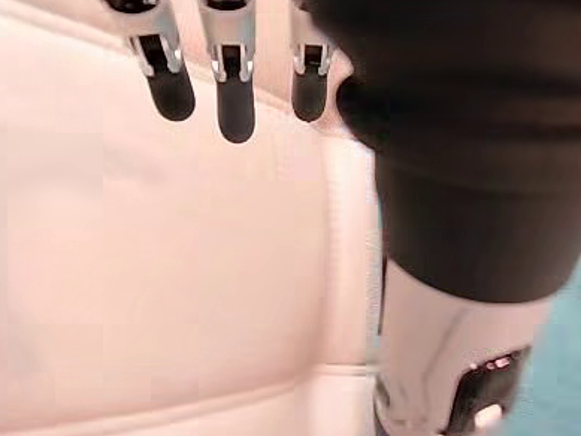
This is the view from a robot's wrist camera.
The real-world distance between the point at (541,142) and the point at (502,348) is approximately 3.5 centimeters.
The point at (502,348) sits 7.4 centimeters from the camera.
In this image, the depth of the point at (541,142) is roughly 6.0 centimeters.
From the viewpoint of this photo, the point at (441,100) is 6.1 centimeters away.
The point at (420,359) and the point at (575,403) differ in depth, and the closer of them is the point at (420,359).
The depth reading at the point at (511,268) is 6.8 centimeters.
